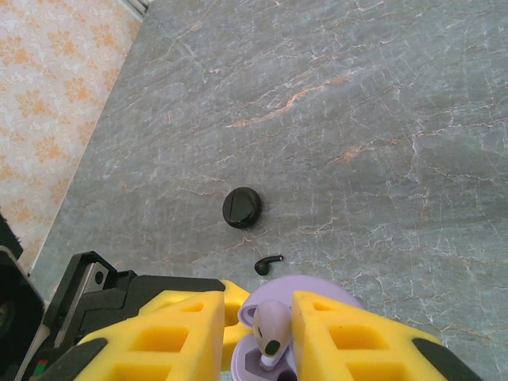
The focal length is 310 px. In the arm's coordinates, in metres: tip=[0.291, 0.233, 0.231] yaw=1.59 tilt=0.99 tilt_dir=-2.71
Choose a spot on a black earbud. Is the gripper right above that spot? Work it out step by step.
Black earbud: at (262, 266)
Spot straight below the gripper: (274, 306)
Error right in the image ≈ -0.117 m
Error up in the image ≈ 0.053 m
Image right, in the arm's axes = (cos(yaw), sin(yaw)) = (cos(1.59), sin(1.59)) = (-0.019, 1.000)
Image up, in the arm's axes = (-sin(yaw), cos(yaw)) = (-1.000, -0.019)
Move = error right × image right + error up × image up = -0.117 × (-0.019, 1.000) + 0.053 × (-1.000, -0.019) = (-0.051, -0.118) m
Target = tip + move = (0.291, 0.233) + (-0.051, -0.118) = (0.240, 0.115) m
Length of the move = √((-0.051)² + (-0.118)²) = 0.129 m
Lined up (within 0.02 m)? 0.129 ≥ 0.02, so no
